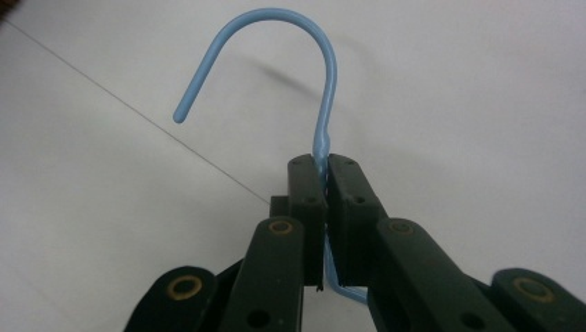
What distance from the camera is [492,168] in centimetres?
12.7

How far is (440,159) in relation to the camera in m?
0.130

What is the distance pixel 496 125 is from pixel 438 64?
3.7 cm

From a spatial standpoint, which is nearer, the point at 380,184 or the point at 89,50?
the point at 380,184

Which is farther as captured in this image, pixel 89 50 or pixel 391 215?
pixel 89 50

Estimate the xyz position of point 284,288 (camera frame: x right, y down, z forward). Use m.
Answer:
(-0.001, 0.020, 0.049)

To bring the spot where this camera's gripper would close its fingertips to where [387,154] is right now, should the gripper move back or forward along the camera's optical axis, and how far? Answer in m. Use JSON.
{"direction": "forward", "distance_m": 0.019}

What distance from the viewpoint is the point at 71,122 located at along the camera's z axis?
0.480ft

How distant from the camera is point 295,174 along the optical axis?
0.084m

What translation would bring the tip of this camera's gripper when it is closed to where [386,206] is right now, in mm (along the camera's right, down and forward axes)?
(31, 11, 16)

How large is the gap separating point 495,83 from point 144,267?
0.176m

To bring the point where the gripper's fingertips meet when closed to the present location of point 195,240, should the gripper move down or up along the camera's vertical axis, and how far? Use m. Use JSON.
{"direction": "down", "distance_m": 0.026}

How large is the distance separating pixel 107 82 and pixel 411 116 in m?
0.147

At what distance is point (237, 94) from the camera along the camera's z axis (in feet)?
0.466

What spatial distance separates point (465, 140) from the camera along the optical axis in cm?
13.0

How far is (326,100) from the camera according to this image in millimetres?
116

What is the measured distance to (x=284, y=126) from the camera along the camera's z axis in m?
0.138

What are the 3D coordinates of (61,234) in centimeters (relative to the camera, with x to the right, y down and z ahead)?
(-10.7, 3.2, 13.8)

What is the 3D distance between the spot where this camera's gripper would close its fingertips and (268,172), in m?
0.030

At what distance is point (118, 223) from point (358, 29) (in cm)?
14.4

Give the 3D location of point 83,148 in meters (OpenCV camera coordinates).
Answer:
(-0.101, -0.008, 0.144)

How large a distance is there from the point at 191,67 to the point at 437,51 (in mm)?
116

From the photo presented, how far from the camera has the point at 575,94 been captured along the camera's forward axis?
0.129 meters

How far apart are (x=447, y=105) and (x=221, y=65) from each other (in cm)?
10.6
